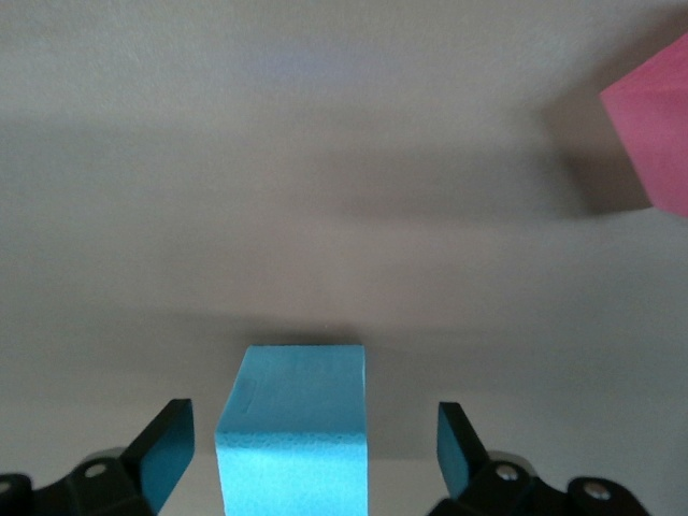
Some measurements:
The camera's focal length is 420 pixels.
1. Let me know the depth of the blue block at pixel <296, 430>. (Unit: cm) A rough figure will do. Write numbers in words.
Fifteen centimetres.
2. Depth-wise, which is further back, the spot at pixel <586, 427> or the spot at pixel <629, 19>?
The spot at pixel <586, 427>.
3. Depth to the spot at pixel <287, 224>, please. (Unit: cm) A rough figure will do. Write numbers in words.
Nineteen centimetres.
4. Would you say the spot at pixel <53, 333> sits under 50 centimetres away from the camera? Answer yes or no.
Yes.
5. Let me know the depth of the spot at pixel <292, 289>. (Unit: cm) A rough figure will do. Write numbers in words.
Twenty centimetres.
6. How much more depth does the spot at pixel <274, 342> have than the spot at pixel <419, 162>, in cm? A rough figure will do. Write numbers in words.
Three centimetres.
7. Say how far the spot at pixel <586, 427> is from the spot at pixel <274, 342>. (Unit: cm) A rough figure will do. Write numbers in words.
Eighteen centimetres.
